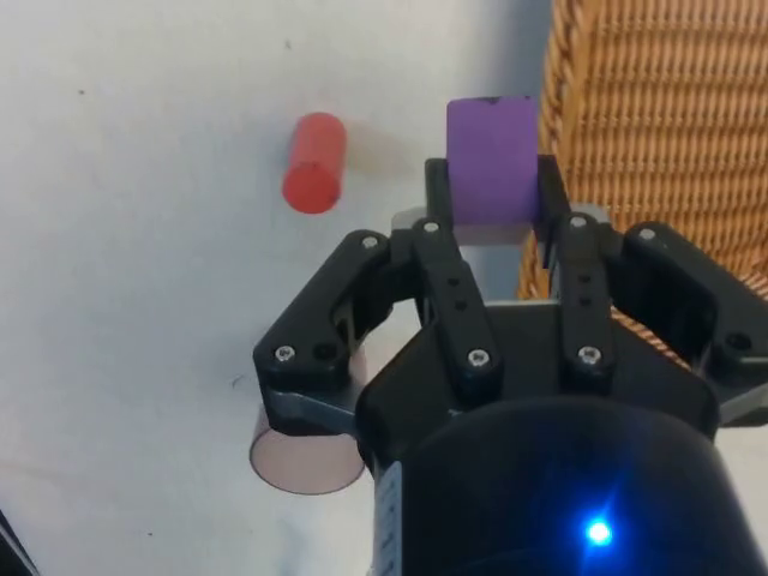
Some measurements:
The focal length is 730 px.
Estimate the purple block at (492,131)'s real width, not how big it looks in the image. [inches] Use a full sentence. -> A gripper closing on the purple block at (492,131) needs an opening of about 1.0 inches.
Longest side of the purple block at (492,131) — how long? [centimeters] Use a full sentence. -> Based on the photo, the length of the purple block at (492,131) is estimated at 3.6 centimeters.
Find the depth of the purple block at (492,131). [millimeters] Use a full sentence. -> From the viewpoint of this photo, the purple block at (492,131) is 212 millimeters away.
